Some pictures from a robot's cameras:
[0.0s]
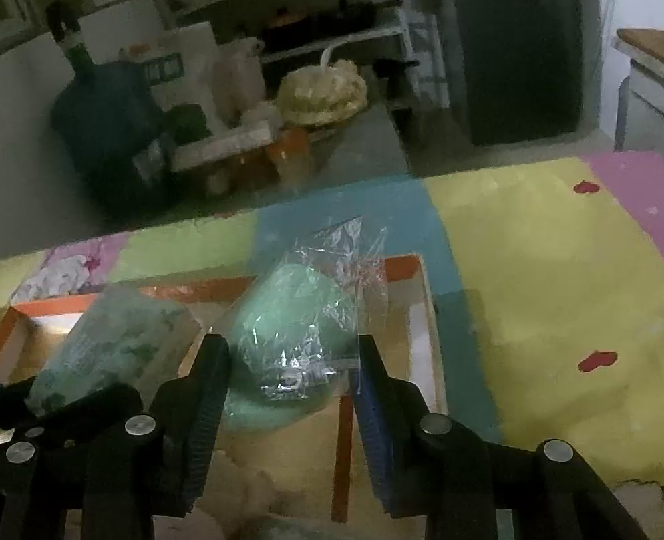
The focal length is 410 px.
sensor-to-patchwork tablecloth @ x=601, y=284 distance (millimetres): 192
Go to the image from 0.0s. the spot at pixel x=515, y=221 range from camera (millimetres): 246
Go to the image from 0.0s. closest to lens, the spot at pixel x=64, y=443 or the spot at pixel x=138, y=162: spot at pixel x=64, y=443
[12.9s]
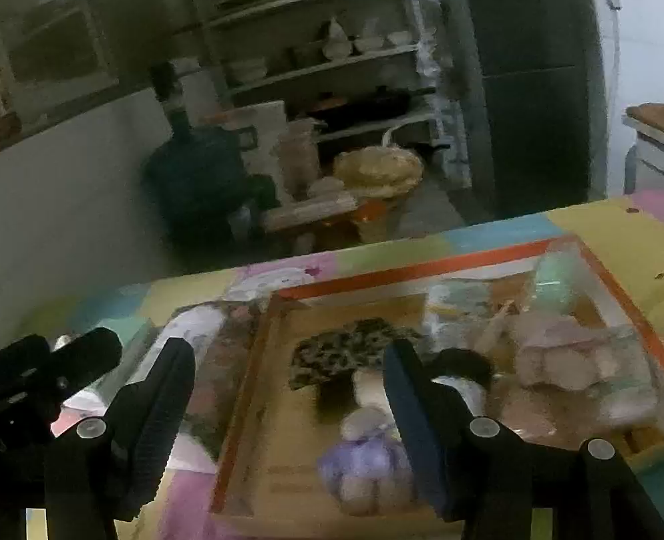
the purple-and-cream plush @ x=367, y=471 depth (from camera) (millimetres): 214
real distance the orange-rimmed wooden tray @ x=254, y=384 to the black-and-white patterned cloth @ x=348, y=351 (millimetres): 79
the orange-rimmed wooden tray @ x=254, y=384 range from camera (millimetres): 302
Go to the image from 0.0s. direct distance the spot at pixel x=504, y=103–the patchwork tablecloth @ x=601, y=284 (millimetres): 1730
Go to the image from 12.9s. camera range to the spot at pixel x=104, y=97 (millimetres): 914
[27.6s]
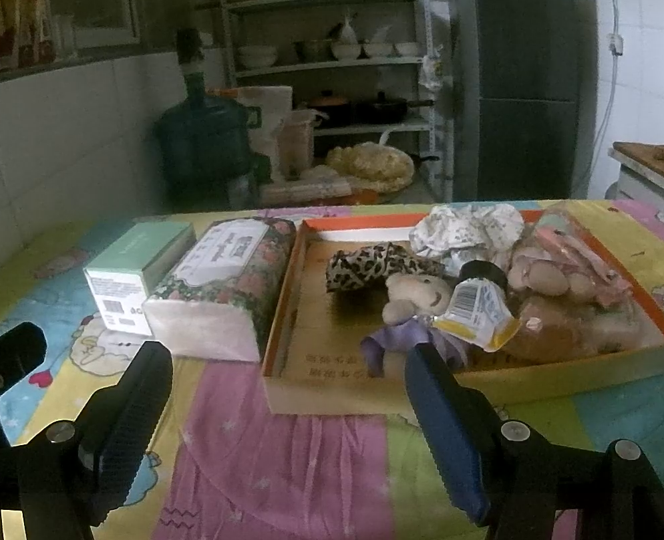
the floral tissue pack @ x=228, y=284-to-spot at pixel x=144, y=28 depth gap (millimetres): 806
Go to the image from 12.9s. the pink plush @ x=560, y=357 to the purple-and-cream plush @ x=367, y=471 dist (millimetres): 124
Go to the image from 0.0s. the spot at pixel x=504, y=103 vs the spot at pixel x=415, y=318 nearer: spot at pixel x=415, y=318
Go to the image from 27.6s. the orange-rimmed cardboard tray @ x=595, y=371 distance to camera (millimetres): 224
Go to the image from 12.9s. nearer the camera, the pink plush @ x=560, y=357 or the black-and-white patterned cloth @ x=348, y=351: pink plush
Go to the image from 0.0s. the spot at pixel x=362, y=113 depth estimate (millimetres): 1096
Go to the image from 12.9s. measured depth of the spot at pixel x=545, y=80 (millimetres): 1619
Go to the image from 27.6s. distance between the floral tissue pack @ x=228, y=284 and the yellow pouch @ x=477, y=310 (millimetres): 171
